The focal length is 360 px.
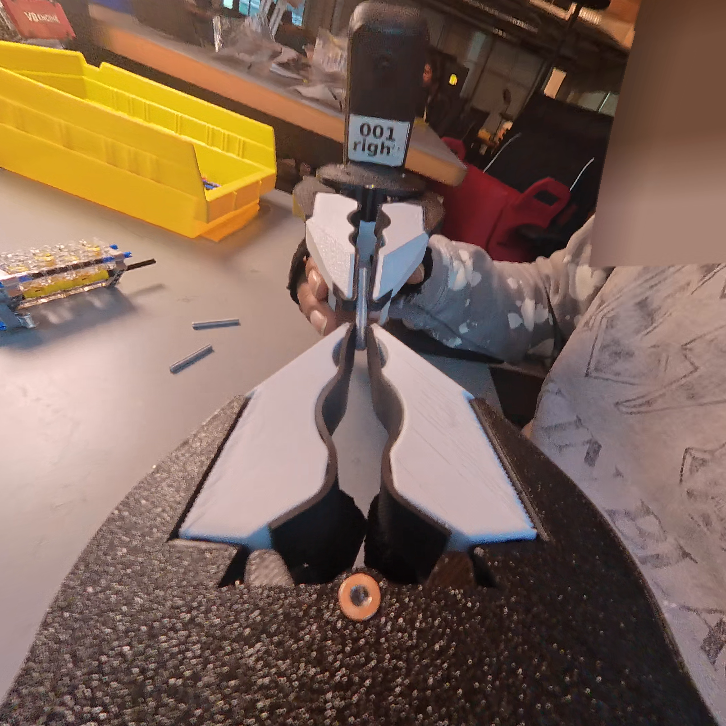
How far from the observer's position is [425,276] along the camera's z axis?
225 millimetres

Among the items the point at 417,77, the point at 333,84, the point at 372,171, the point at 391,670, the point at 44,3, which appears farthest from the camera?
the point at 333,84

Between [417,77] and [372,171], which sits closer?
[417,77]

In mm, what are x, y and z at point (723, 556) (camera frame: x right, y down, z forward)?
(156, 84, 155)

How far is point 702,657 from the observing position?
15.1 centimetres

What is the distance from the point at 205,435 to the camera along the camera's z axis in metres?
0.085

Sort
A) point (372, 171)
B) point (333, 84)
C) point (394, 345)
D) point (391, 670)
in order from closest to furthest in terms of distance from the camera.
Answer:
1. point (391, 670)
2. point (394, 345)
3. point (372, 171)
4. point (333, 84)

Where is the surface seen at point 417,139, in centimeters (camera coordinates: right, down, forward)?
(10.7, -44.3, 72.3)

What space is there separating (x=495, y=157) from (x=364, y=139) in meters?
1.320

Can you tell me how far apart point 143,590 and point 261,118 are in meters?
0.727

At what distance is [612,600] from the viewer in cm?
5.5

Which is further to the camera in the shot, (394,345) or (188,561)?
(394,345)

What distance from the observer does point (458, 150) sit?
1291 millimetres

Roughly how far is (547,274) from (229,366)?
0.324 metres

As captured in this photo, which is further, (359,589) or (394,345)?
(394,345)

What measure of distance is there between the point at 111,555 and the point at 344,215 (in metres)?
0.177

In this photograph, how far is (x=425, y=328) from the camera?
1.243ft

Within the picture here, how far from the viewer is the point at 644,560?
0.586ft

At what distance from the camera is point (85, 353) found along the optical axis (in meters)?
0.254

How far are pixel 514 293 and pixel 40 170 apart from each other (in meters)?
0.526

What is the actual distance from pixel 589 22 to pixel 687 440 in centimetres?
707.2

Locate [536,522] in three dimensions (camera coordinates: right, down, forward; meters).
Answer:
(0.032, 0.029, 0.066)

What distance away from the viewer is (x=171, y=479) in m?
0.074
